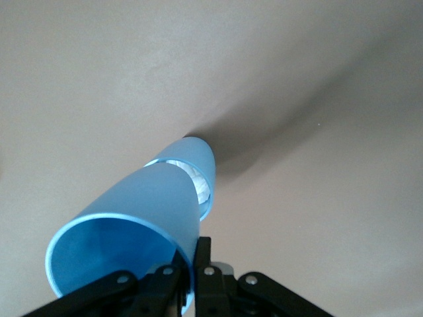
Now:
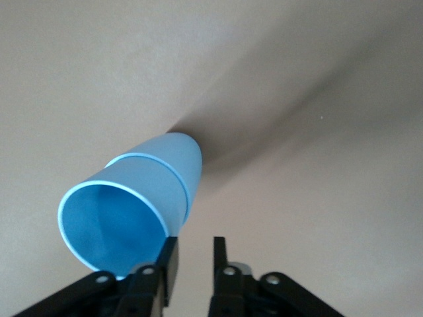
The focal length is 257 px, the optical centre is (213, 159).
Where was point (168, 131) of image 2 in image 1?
[184, 136]
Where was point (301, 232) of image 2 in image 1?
[301, 227]
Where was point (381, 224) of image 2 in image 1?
[374, 220]
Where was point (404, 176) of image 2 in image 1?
[395, 177]
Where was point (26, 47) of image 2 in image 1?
[62, 63]
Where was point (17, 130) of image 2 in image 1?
[52, 133]
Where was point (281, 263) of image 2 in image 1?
[283, 256]
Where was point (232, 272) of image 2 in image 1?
on the gripper
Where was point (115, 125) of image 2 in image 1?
[137, 129]
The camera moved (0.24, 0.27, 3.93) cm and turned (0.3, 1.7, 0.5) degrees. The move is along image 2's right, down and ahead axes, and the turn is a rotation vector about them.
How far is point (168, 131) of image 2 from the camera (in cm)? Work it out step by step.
Match in image 1: (184, 136)
Lens distortion: small
With the camera's turn undone = (184, 136) rotated by (-0.3, -1.7, -0.5) degrees = (176, 138)
Parallax in x = 176 - 168 = 8 px, too small to triangulate
Depth: about 29.5 cm
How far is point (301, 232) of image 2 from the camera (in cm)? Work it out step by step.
Match in image 1: (301, 227)
Lens distortion: small
With the camera's turn undone = (301, 227) rotated by (-0.3, -1.7, -0.5) degrees = (293, 227)
Parallax in x = 293 - 301 = -8 px, too small to triangulate
Depth: about 33.2 cm
